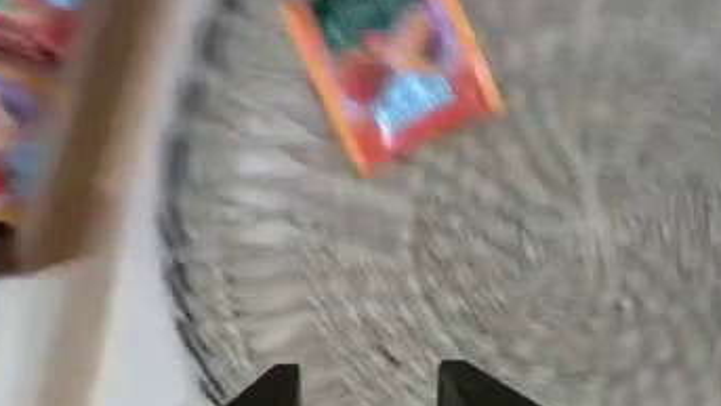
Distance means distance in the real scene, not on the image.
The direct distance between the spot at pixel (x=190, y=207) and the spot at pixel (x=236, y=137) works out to 4 cm.
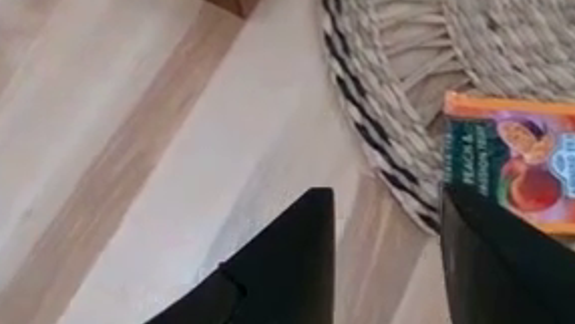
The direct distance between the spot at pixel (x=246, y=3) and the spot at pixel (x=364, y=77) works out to 7 cm.
